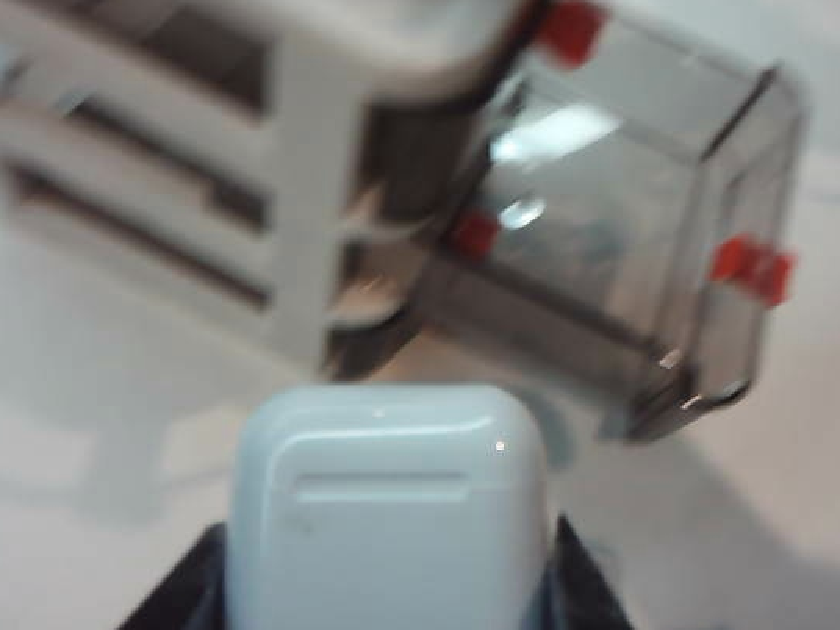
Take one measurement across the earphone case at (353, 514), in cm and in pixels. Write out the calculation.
True size ≈ 4.5 cm
Edges: (230, 514), (549, 514)
Size in the image = 549 - 230 = 319 px
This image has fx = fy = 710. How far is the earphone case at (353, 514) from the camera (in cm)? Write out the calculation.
Depth = focal length × true size / size in the image = 710 × 4.5 / 319 = 10.0 cm
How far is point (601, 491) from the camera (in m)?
0.26
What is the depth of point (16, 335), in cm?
24.5
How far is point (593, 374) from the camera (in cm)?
27.3
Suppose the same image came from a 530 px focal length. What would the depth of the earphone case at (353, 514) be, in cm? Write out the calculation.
Depth = focal length × true size / size in the image = 530 × 4.5 / 319 = 7.5 cm
